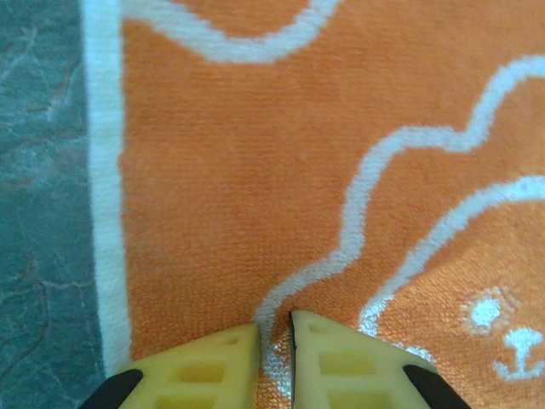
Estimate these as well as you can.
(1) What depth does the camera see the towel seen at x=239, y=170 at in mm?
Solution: Roughly 88 millimetres.
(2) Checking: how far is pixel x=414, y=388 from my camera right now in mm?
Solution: Roughly 57 millimetres.
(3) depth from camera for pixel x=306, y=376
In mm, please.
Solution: Roughly 62 millimetres.
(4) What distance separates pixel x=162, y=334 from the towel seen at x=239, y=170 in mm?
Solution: Roughly 49 millimetres.
